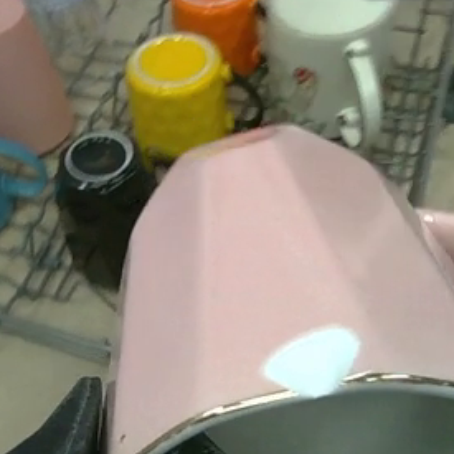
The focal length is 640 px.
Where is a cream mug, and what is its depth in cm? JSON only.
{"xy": [329, 23], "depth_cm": 50.4}
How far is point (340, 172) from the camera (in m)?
0.136
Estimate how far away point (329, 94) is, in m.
0.537
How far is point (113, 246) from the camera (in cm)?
48.2
